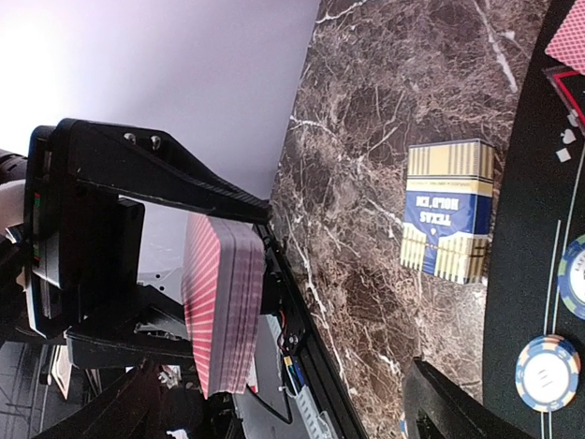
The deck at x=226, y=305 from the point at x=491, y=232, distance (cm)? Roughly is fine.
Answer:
About 17 cm, straight-line.
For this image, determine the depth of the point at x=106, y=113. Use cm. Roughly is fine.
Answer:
46 cm.
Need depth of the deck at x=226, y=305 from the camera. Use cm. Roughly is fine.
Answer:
I'd estimate 9 cm.
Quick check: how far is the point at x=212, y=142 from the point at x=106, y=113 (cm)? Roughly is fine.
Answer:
About 20 cm.
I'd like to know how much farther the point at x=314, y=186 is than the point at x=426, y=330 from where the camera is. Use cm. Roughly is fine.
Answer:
It's 19 cm deeper.
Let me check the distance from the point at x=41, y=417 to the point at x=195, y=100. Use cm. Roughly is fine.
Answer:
They're about 496 cm apart.
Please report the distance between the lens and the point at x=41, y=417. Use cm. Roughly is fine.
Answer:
The camera is 284 cm from the point at x=41, y=417.
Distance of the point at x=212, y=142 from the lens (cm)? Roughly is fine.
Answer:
55 cm from the camera.
